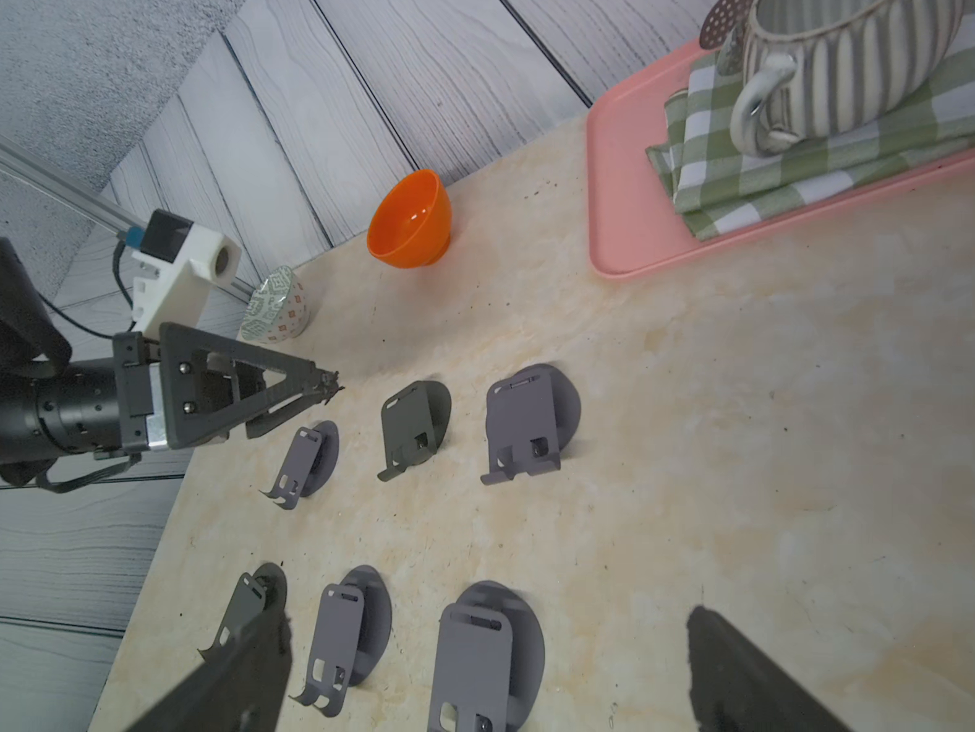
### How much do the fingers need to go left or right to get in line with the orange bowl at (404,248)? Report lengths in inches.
3.7 inches to the left.

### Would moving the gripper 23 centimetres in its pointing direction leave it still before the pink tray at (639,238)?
Yes.

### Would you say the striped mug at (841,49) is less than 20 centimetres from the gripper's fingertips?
No.

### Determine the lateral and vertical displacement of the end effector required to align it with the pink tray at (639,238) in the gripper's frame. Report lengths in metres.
0.120 metres to the right and 0.036 metres up.

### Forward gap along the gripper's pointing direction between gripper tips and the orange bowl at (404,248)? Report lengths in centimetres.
39.2 centimetres.

